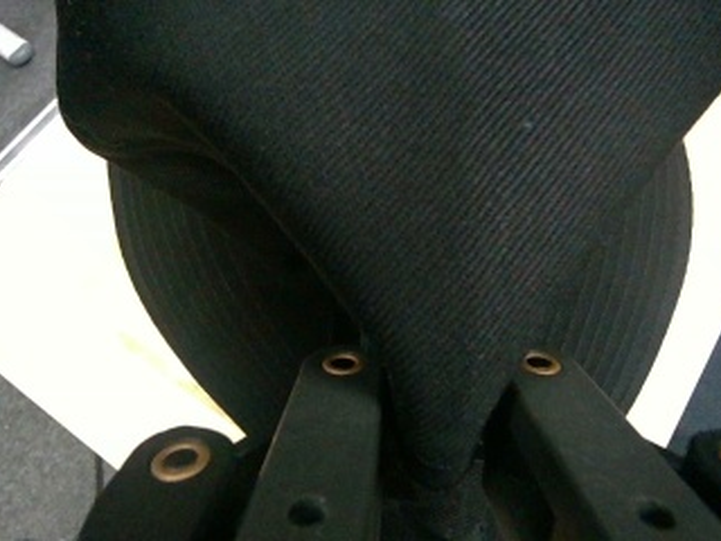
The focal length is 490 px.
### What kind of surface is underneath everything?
A flat white sheet or board over a grey, carpet-like surface

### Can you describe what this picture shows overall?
A close-up view looks down past black gripper parts with brass-coloured rings at a dark, ribbed fabric item with a stitched, curved brim, which looks like a hat. Beneath it is a bright white flat surface, with grey carpet-like material visible around the edges. A small piece of a pale, cylindrical object pokes in at the top left.

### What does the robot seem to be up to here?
Gripping or handling a dark hat

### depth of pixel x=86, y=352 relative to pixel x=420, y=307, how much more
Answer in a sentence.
Behind pixel x=420, y=307, at a greater camera distance, sits pixel x=86, y=352, by 34.6 cm.

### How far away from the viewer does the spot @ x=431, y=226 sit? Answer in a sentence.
The distance between the camera and the spot @ x=431, y=226 comes out to 6.5 cm.

